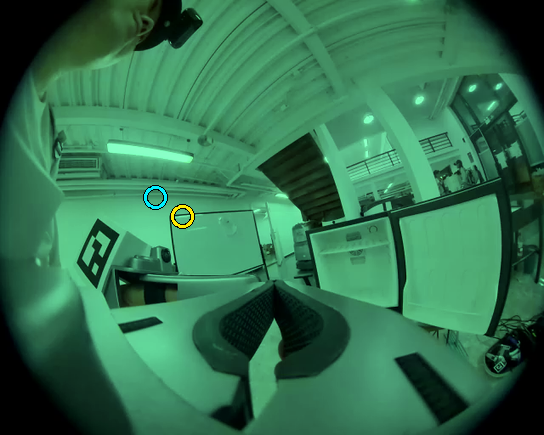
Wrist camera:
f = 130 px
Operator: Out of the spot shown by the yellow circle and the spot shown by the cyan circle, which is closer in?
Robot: The spot shown by the yellow circle
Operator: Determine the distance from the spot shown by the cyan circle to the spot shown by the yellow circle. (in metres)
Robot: 1.95 meters
